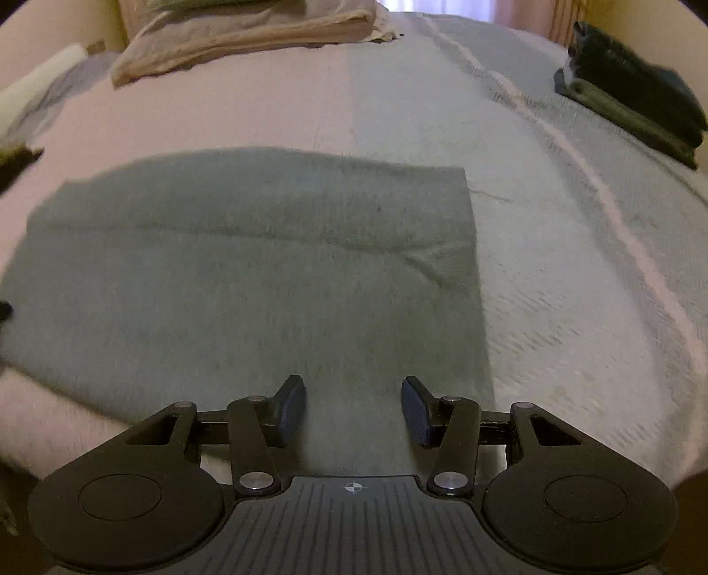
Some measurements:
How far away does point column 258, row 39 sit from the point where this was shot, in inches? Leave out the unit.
20.9
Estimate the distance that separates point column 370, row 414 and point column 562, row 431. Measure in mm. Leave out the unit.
79
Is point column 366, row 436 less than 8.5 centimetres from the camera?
No.
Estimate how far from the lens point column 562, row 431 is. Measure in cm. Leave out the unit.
7.0
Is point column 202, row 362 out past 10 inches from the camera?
No.
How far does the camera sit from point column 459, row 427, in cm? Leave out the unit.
7.9
